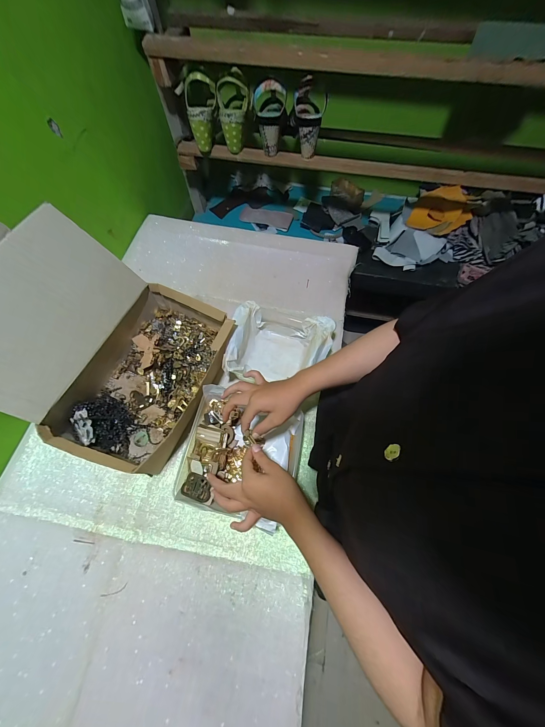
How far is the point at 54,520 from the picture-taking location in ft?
1.511

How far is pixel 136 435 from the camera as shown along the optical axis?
511 millimetres

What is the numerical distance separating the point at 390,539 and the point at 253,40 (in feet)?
2.767

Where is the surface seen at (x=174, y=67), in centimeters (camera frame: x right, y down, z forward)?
(-21.0, -63.5, 55.8)

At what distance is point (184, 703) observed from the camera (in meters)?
0.372

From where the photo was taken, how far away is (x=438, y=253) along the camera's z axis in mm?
822

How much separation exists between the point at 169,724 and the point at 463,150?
1.351m

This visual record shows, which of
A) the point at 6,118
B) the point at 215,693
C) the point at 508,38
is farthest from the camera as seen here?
the point at 508,38

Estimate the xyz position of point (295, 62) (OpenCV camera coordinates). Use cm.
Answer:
(4.5, -58.0, 50.2)

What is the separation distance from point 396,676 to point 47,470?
0.599 m

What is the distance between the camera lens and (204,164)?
97.7 cm

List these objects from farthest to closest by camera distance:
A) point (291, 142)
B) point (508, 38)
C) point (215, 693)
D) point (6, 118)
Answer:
point (291, 142) → point (508, 38) → point (6, 118) → point (215, 693)

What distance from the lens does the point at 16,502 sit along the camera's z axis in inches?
18.40

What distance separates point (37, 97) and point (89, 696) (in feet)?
3.015

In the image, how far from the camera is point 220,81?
57.9 cm

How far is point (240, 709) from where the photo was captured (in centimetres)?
37.2

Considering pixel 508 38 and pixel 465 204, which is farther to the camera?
pixel 465 204

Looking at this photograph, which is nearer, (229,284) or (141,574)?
(141,574)

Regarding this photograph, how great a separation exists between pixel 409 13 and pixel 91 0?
0.596 m

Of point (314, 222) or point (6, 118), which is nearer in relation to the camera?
point (6, 118)

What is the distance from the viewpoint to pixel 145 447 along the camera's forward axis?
50.5 centimetres

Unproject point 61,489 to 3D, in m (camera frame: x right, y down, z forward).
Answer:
(-0.388, 0.232, 0.480)

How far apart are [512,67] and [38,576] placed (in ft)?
3.957
